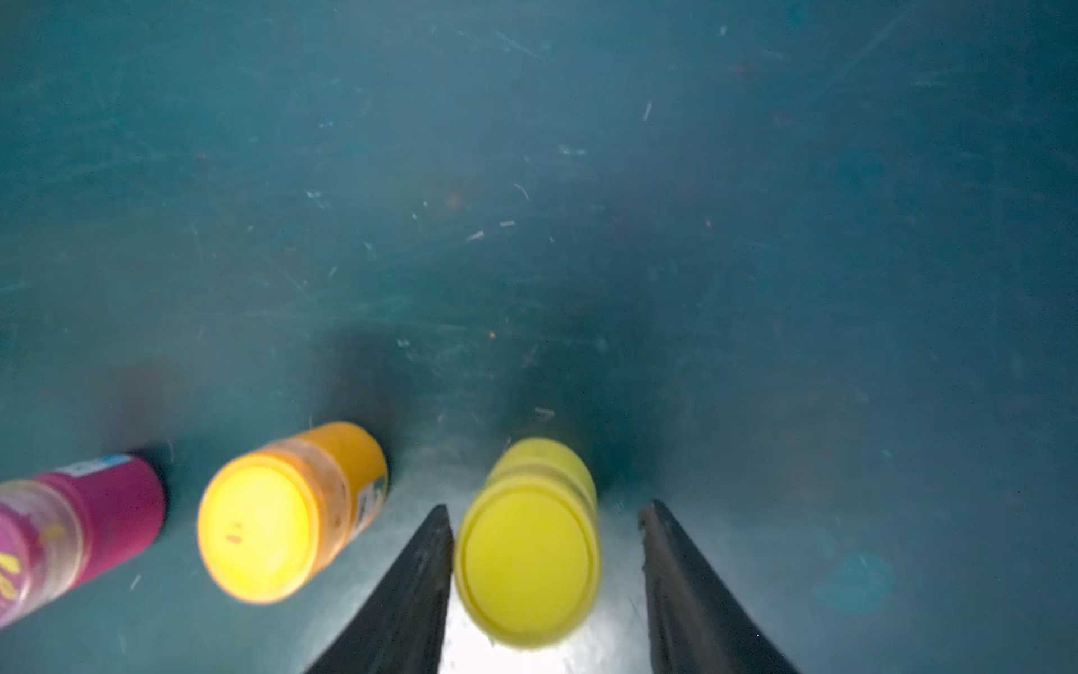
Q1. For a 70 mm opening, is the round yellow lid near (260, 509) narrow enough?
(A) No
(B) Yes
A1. (B)

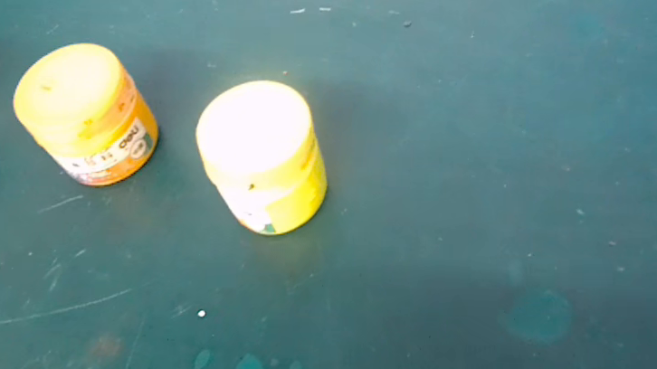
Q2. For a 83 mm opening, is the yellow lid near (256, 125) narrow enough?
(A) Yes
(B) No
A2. (A)

